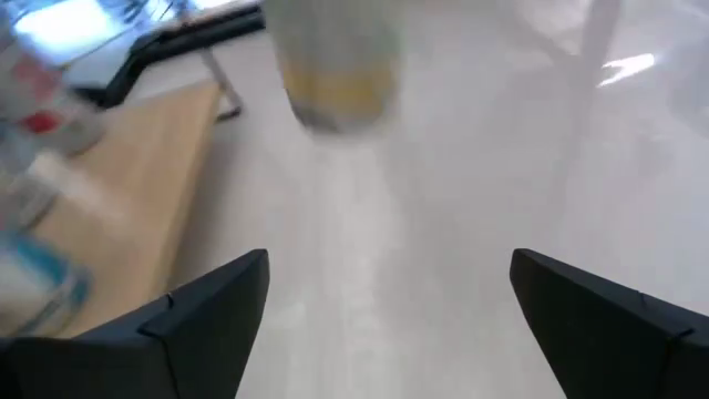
Per the wrist feed, pointing the jaws at the white can near 40,105 needs a move up.
The image puts the white can near 40,105 at a depth of 0.318 m.
To bring the tool in line with the white can near 40,105, nudge it left.
